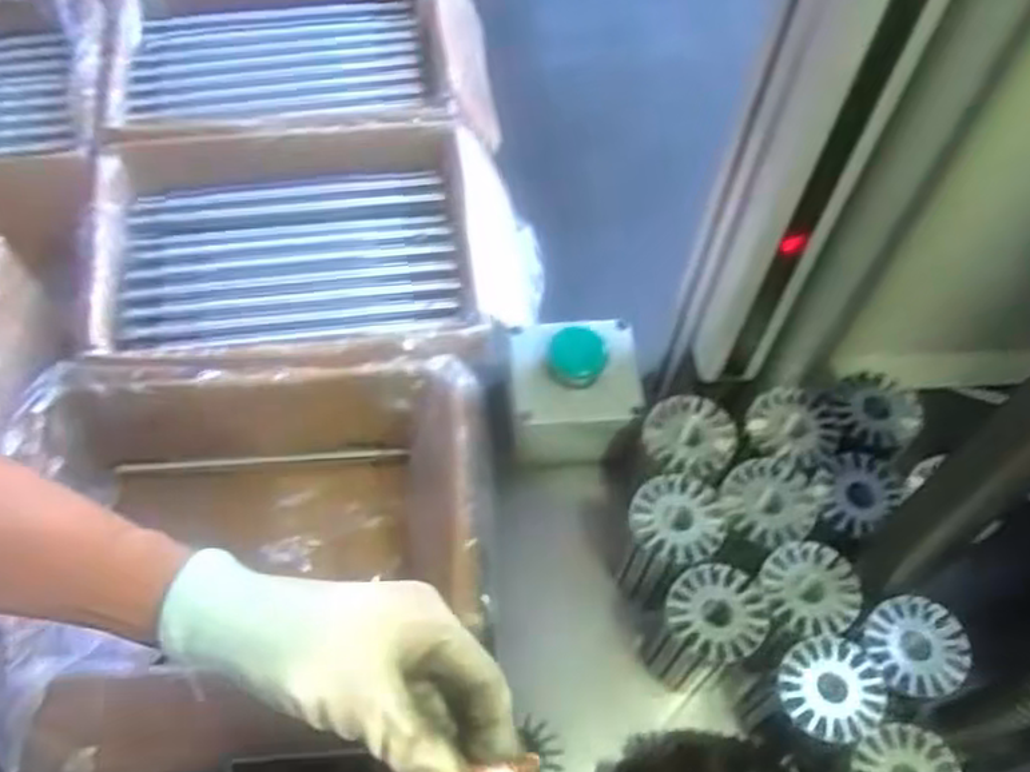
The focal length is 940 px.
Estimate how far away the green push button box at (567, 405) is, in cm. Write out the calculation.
Edge pixels: (576, 322), (576, 464)
Real size: about 9.1 cm
Size in pixels = 464 - 322 = 142 px
Depth = focal length * real size / size in pixels = 940 * 9.1 / 142 = 60.2 cm
